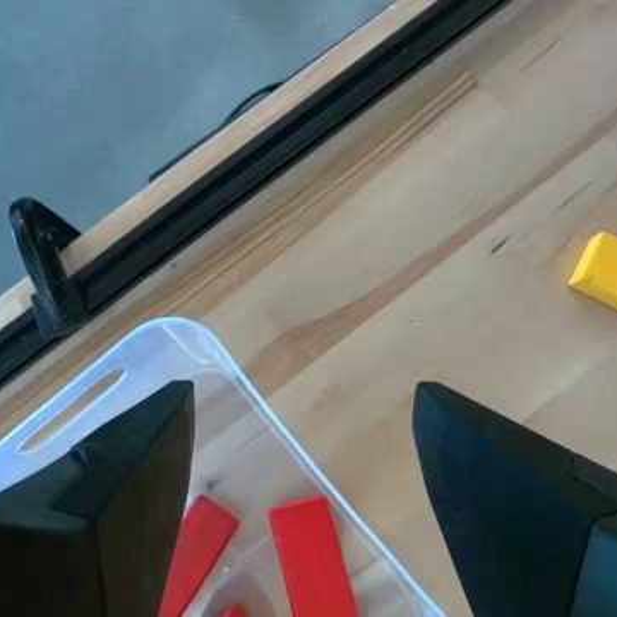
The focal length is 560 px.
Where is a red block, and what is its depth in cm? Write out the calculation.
Location: (302, 525)
Endpoints: (283, 569), (341, 555)
Apparent size = √((341 − 283)² + (569 − 555)²) = 60 px
Real size ≈ 2.8 cm
Depth = focal length × real size ÷ apparent size = 560 × 2.8 ÷ 60 = 26.1 cm
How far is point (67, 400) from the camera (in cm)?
23.1
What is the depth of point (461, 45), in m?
0.325
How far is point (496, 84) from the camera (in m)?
0.318
